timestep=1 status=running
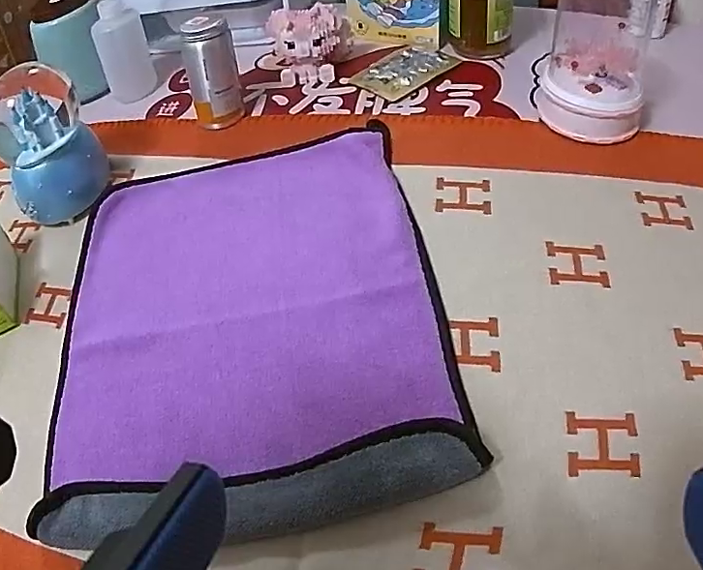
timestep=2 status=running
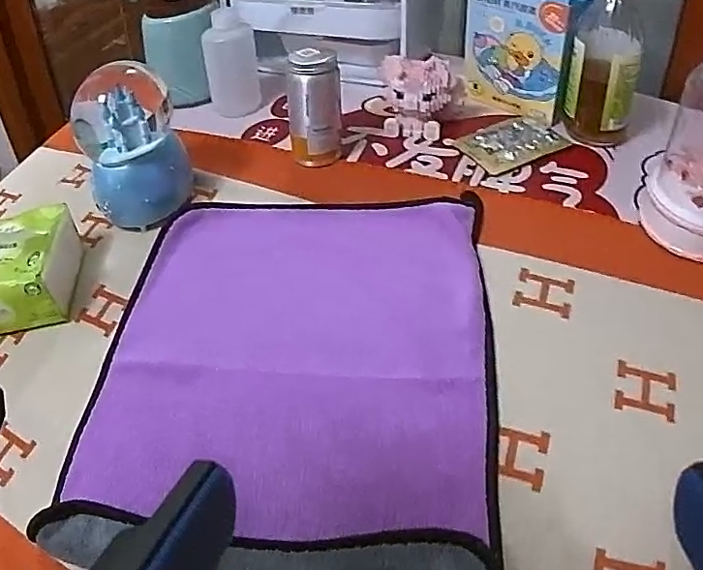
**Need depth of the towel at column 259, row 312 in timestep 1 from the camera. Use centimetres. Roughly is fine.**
43 centimeters

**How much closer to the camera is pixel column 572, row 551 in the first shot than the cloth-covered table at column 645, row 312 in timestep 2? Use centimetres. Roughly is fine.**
14 centimeters

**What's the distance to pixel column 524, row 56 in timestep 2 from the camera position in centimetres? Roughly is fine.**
60 centimeters

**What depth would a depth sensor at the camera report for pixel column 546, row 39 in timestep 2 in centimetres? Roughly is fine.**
57 centimeters

